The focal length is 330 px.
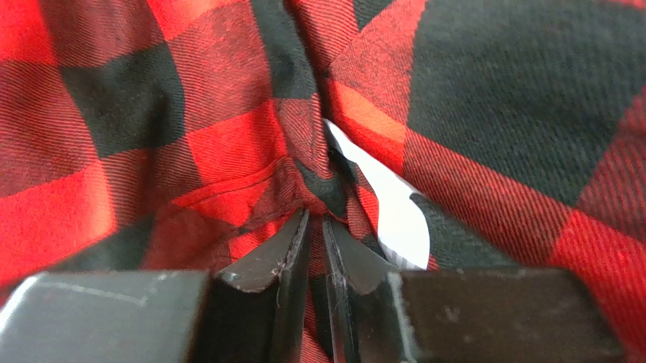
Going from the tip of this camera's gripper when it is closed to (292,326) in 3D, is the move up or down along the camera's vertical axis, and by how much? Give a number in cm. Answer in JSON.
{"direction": "down", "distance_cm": 2.4}

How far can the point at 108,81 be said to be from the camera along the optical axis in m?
0.143

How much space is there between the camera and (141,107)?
0.470ft

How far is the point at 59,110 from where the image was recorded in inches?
5.38

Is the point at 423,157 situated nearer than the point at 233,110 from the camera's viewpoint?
Yes

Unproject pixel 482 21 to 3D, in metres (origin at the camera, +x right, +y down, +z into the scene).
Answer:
(0.037, -0.036, 0.072)

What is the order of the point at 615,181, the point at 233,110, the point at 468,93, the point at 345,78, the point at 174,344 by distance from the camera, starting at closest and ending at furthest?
the point at 174,344 < the point at 615,181 < the point at 468,93 < the point at 345,78 < the point at 233,110

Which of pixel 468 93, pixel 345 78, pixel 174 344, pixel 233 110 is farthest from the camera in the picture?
pixel 233 110

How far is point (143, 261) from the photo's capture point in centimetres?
14.2

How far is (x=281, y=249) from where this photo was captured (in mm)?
97

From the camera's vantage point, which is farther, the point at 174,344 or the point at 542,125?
the point at 542,125

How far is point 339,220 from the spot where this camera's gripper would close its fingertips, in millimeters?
22

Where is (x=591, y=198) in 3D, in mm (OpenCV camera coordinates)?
(54, 4, 64)

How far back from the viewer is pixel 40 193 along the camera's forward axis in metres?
0.133

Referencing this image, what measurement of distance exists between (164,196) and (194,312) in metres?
0.132

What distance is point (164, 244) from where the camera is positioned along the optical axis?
148 mm

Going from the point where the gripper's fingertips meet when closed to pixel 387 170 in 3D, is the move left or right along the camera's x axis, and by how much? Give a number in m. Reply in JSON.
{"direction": "right", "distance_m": 0.022}

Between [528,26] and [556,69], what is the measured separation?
0.011m

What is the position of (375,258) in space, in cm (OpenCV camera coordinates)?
(1.5, 2.2, 9.0)

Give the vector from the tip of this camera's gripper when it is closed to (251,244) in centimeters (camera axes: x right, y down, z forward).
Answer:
(-3.2, 1.4, 0.6)

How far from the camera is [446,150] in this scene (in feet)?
0.300

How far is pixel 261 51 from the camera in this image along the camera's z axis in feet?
0.437

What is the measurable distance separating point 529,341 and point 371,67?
9.4 centimetres

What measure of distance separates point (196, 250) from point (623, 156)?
15.1 centimetres

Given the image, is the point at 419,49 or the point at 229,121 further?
the point at 229,121

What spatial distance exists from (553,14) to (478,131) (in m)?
0.029
